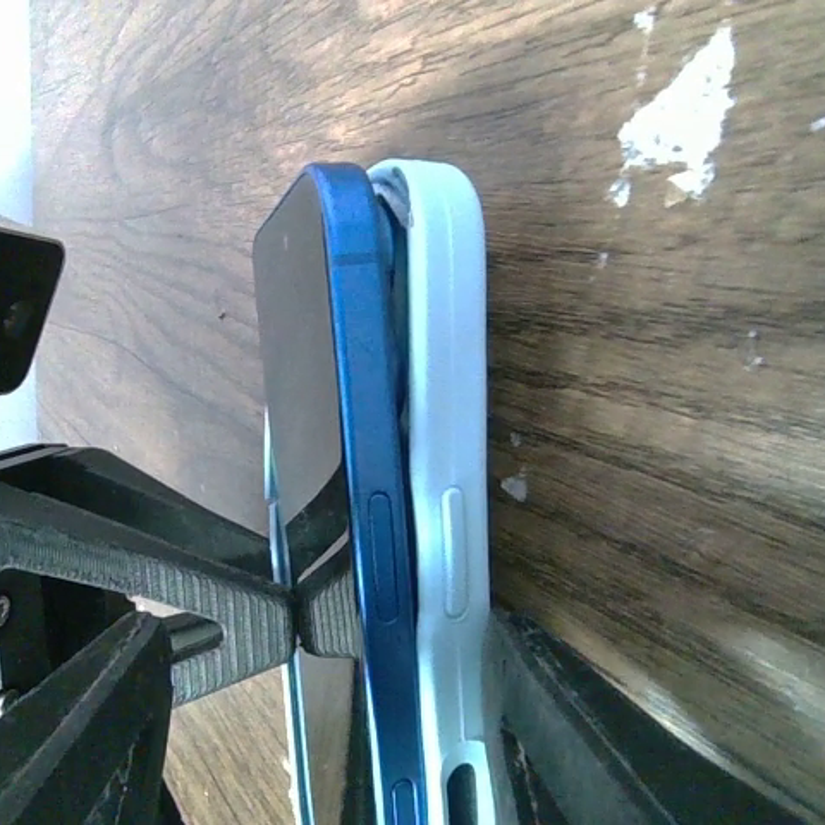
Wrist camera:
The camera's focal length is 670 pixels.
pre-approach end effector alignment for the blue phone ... 0.0cm right, then 5.7cm up
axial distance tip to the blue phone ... 2.4cm
